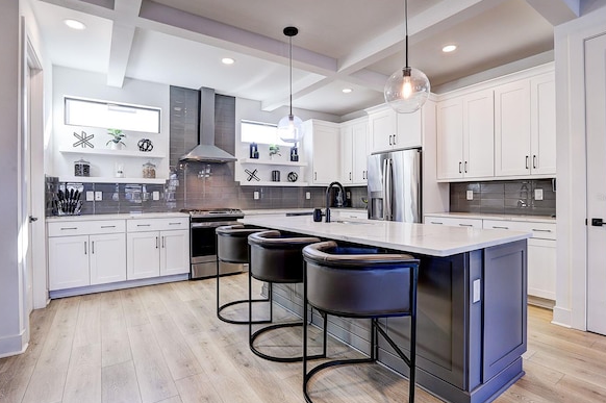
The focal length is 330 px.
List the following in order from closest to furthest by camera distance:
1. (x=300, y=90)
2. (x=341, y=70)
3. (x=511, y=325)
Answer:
(x=511, y=325), (x=341, y=70), (x=300, y=90)

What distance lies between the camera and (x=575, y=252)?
110 inches

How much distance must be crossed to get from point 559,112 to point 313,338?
2.88 m

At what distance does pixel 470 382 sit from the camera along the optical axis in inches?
67.8

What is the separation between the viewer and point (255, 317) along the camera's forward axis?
10.0ft

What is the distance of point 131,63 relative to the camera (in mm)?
3944

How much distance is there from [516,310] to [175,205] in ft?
14.2

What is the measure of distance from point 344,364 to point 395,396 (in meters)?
0.41

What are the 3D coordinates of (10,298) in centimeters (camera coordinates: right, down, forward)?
(-209, 69, 233)

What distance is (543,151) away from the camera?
11.5 feet

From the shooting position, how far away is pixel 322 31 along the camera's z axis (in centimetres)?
320

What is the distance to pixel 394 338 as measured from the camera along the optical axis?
2069 millimetres

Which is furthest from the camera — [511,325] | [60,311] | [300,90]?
[300,90]

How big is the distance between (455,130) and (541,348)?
277 cm

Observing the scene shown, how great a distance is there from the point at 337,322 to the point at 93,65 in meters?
4.13

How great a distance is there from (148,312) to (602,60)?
452 cm

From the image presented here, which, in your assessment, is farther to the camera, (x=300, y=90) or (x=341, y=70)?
(x=300, y=90)

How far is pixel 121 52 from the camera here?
3381 millimetres

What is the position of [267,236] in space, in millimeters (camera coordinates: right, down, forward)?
(-280, 274, 2546)

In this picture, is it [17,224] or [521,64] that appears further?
[521,64]

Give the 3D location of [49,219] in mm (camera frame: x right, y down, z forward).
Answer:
(-2732, 189, 3507)

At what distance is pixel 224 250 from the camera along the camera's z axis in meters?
2.89

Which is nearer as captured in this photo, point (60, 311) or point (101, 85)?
point (60, 311)
